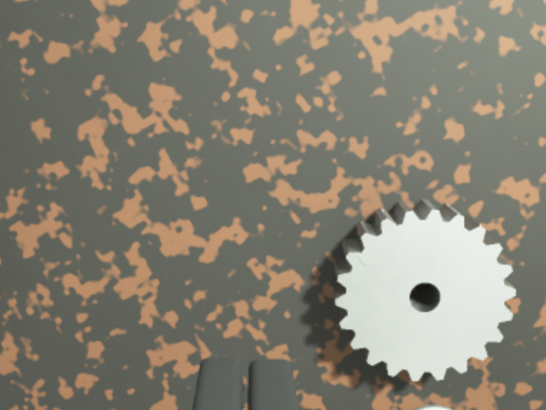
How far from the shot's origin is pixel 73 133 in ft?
0.702

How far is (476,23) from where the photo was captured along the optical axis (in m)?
0.206

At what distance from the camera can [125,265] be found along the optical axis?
220mm

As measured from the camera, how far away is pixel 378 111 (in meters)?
0.211

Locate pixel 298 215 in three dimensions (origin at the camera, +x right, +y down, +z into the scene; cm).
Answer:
(0.7, 0.3, 21.6)

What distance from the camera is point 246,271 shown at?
0.219m

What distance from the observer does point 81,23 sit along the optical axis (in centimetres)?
20.9

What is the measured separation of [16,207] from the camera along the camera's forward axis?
0.715ft

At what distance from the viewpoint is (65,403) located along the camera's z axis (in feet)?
0.746

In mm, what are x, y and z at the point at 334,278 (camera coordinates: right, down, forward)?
(18, 21, 219)

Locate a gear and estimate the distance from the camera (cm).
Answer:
(431, 312), 20.2 cm
